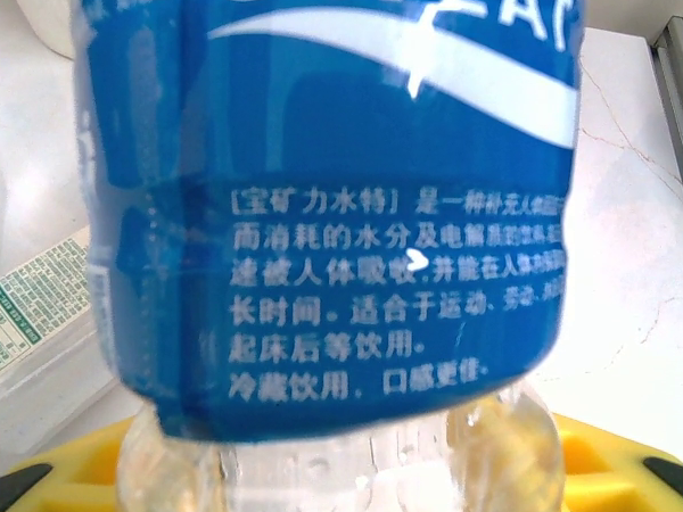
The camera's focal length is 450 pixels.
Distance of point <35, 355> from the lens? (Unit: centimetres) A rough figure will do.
17
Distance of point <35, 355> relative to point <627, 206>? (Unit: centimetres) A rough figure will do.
36
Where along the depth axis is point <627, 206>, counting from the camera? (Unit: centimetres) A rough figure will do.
31
